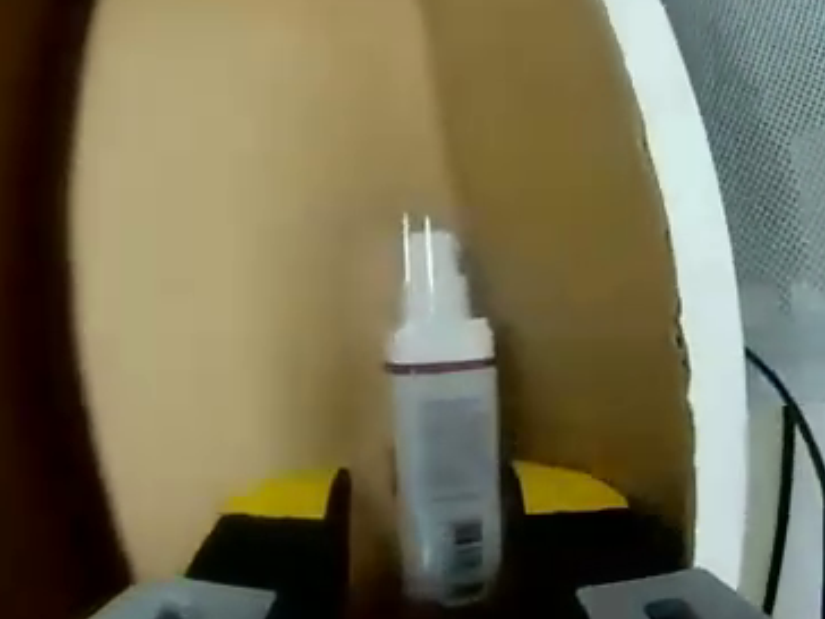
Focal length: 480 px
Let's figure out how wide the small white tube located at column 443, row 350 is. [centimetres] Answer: 2.6cm.
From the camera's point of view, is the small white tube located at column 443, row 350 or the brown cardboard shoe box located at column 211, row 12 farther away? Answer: The brown cardboard shoe box.
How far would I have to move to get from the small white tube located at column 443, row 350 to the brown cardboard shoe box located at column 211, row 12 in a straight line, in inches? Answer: 5.4in.
